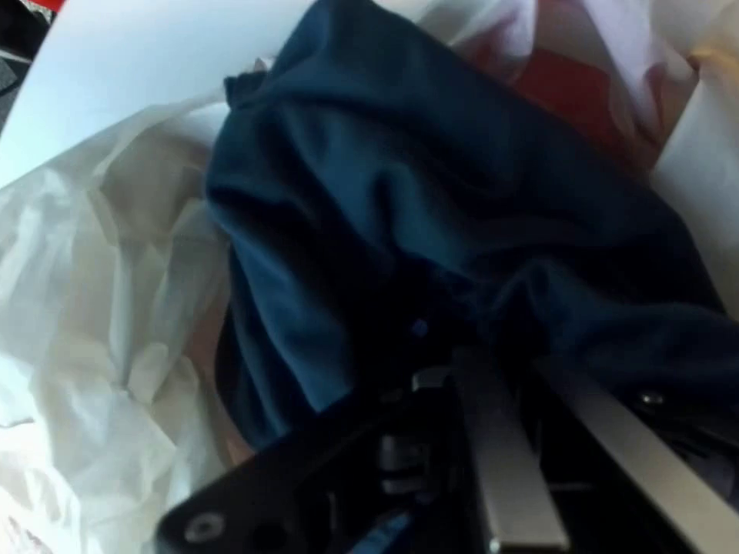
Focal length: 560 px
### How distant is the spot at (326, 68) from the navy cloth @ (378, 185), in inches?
1.3 in

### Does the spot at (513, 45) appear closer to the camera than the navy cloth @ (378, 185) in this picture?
no

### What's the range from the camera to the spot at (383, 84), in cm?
13.8 cm

